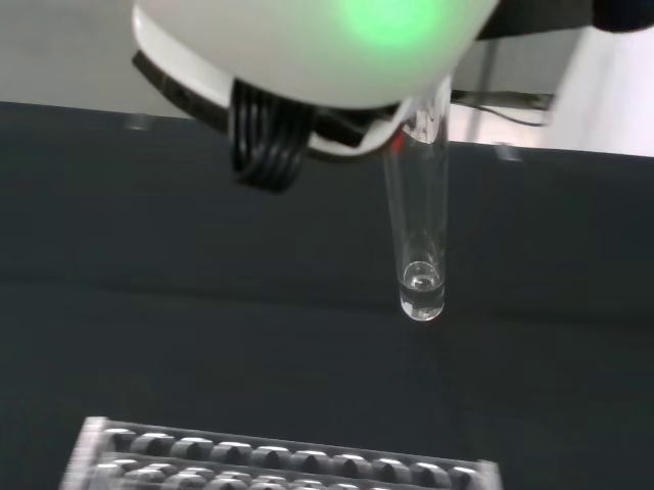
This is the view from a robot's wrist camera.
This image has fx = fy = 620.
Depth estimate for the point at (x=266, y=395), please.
50.5 centimeters

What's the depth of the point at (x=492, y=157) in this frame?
84.3 centimeters

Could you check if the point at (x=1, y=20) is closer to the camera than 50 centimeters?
no

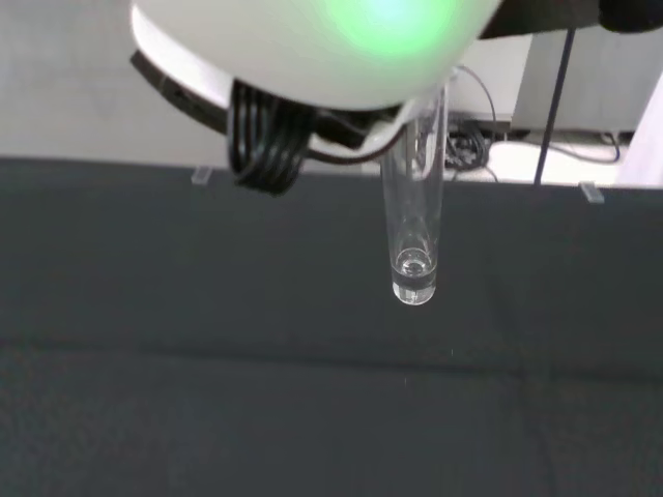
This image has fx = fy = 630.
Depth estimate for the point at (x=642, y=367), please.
56.8 centimeters

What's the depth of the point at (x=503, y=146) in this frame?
181.6 centimeters

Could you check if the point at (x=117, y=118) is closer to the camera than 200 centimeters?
yes

